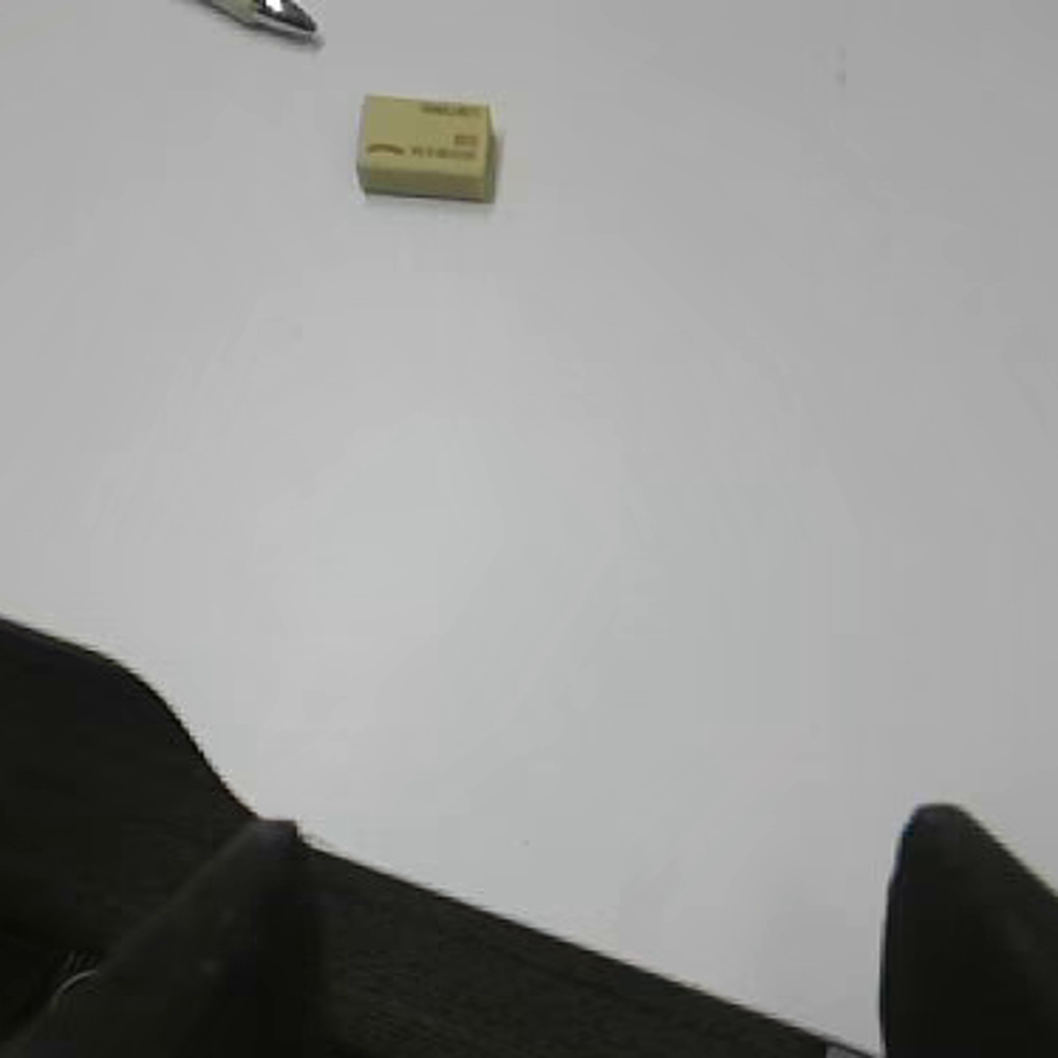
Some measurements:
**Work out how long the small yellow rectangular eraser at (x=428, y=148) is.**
about 1.3 inches

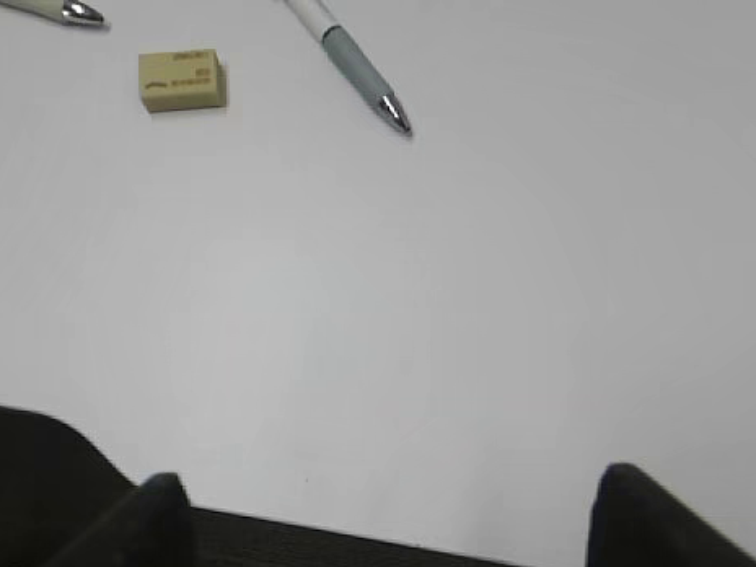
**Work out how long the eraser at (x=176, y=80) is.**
about 1.3 inches

